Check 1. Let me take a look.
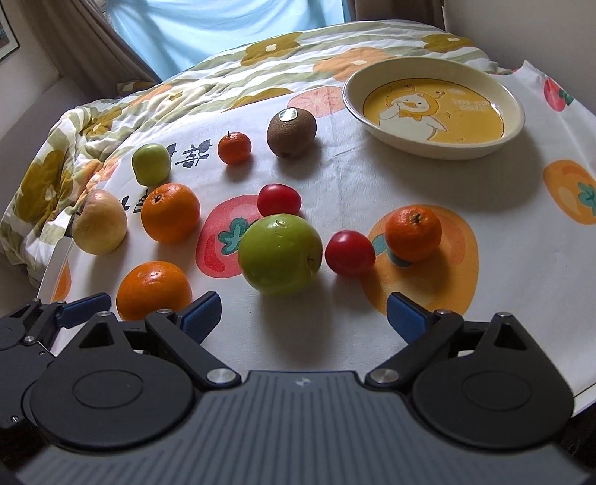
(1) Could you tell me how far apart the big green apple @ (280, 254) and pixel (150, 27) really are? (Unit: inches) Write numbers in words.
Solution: sixty-nine inches
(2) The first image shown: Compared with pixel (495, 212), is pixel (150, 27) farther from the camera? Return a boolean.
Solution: true
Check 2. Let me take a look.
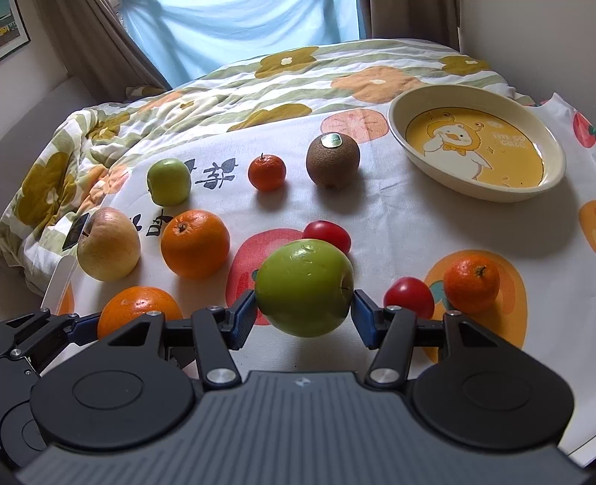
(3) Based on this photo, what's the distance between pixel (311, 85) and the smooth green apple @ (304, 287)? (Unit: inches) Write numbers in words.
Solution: thirty-four inches
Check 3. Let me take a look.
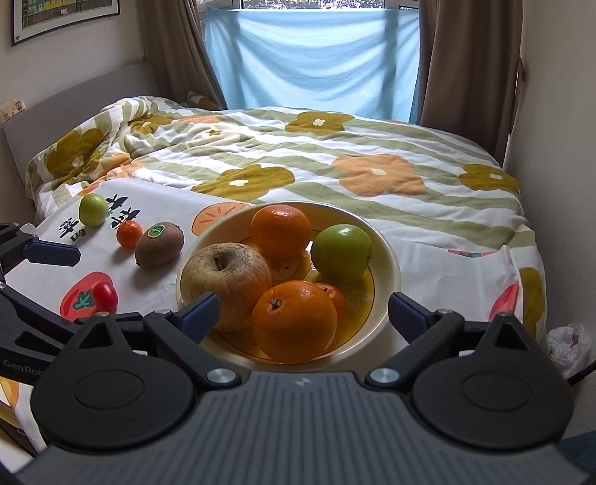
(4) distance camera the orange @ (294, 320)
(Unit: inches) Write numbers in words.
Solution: six inches
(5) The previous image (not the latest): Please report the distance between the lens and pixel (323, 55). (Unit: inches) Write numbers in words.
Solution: thirty-eight inches
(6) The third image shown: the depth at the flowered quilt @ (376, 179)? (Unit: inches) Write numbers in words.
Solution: thirty inches
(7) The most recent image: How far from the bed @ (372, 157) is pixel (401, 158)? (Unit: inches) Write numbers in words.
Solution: four inches
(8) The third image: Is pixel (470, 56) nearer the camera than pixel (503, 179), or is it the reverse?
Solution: pixel (503, 179)
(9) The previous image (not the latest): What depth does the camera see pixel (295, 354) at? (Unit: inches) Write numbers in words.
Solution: seven inches
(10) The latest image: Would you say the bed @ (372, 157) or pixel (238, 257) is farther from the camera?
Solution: the bed @ (372, 157)
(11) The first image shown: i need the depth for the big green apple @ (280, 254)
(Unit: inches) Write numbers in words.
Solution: six inches
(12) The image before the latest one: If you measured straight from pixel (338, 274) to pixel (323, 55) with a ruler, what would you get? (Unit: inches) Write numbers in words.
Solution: forty-four inches
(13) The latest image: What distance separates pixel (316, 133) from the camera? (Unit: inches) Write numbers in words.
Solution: forty-two inches
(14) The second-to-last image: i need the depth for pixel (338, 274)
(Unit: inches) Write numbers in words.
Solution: five inches
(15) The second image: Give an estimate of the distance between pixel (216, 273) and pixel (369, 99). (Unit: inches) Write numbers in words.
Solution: twenty-six inches
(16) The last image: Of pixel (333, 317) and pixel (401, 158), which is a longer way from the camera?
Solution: pixel (401, 158)
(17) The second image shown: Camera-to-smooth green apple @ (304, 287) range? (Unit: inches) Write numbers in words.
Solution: five inches
